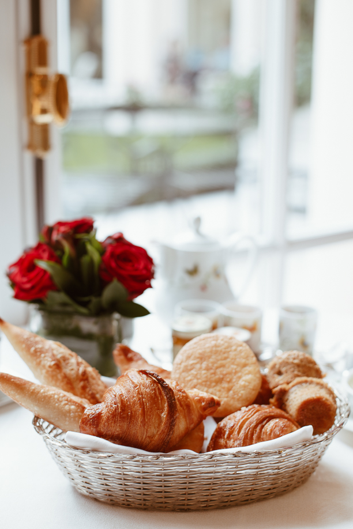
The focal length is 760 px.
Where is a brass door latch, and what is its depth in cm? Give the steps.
Pixel: (43, 96)
Endpoints: (40, 35), (44, 155)
Size in the image = √((44 − 40)² + (155 − 35)²) = 120 px
Physical size ≈ 21.2 cm
Distance from the camera = focal length × physical size / size in the image = 760 × 21.2 / 120 = 134.3 cm
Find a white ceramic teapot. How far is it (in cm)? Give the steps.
Pixel: (198, 268)
Endpoints: (156, 289), (254, 242)
Size in the image = √((254 − 156)² + (289 − 242)²) = 109 px
Physical size ≈ 17.5 cm
Distance from the camera = focal length × physical size / size in the image = 760 × 17.5 / 109 = 122.0 cm
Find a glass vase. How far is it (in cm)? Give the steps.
Pixel: (81, 335)
Endpoints: (32, 313), (112, 348)
Size in the image = √((112 − 32)² + (348 − 313)²) = 87 px
Physical size ≈ 12.3 cm
Distance from the camera = focal length × physical size / size in the image = 760 × 12.3 / 87 = 107.4 cm
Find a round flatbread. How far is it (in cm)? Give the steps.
Pixel: (220, 370)
Endpoints: (180, 349), (258, 392)
Size in the image = √((258 − 180)² + (392 − 349)²) = 89 px
Physical size ≈ 10.4 cm
Distance from the camera = focal length × physical size / size in the image = 760 × 10.4 / 89 = 88.8 cm
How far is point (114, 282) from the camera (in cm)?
102.9
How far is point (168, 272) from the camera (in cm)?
122.1
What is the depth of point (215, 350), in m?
0.917
